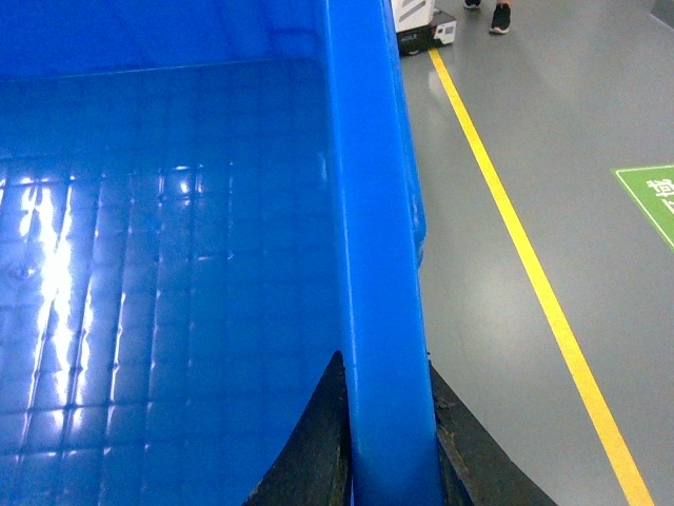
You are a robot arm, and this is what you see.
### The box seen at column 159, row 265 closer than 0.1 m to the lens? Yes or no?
No.

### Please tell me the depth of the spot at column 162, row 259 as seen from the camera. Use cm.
Roughly 25.6 cm.

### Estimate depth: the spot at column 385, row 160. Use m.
Roughly 0.090 m.

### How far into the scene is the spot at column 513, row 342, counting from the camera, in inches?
Roughly 49.4 in.

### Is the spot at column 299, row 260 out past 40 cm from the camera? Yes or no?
No.

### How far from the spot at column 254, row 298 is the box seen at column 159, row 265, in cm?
Roughly 6.4 cm.

